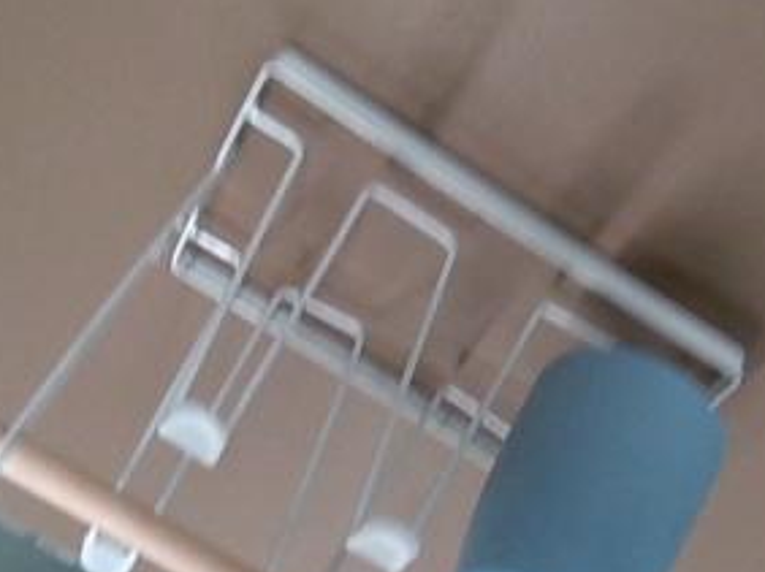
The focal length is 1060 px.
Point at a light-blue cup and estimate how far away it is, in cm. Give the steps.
Pixel: (587, 513)
Edges: (492, 471), (674, 561)
Size in the image = sqrt((674 - 492)^2 + (561 - 471)^2) = 203 px
Physical size: about 6.7 cm
Distance from the camera = focal length * physical size / size in the image = 1060 * 6.7 / 203 = 35.0 cm
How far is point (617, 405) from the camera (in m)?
0.353
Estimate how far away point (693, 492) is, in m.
0.353
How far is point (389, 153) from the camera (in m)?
0.418
